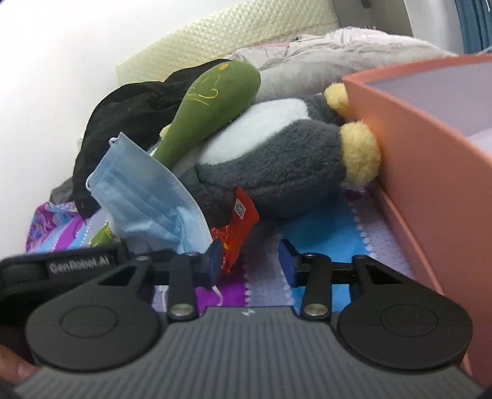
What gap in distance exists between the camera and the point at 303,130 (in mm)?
181

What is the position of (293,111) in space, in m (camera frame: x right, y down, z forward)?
(0.045, -0.080, 0.222)

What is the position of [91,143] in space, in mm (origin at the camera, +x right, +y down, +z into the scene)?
(-363, -105, 426)

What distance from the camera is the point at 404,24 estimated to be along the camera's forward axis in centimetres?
105.5

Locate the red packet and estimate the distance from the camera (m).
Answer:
[240,221], 0.205 m

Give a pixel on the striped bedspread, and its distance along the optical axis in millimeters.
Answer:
[323,242], 199 millimeters

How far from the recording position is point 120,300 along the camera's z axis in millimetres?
54

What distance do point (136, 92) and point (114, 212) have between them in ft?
1.39

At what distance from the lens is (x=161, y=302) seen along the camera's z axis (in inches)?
7.79

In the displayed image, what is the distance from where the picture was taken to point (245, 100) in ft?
0.76

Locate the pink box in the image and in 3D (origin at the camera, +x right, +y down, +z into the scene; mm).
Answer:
[415, 159], at (95, -17, 105)

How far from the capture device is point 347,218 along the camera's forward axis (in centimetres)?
20.5

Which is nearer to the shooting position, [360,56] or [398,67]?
[398,67]

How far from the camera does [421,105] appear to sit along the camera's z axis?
19.2 centimetres

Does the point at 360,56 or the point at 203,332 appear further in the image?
the point at 360,56

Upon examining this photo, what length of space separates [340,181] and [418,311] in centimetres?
13.1

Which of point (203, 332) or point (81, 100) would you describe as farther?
point (81, 100)

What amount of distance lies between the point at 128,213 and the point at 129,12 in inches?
80.19

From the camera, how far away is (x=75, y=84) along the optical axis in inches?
55.69

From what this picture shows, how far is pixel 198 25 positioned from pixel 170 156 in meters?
1.68
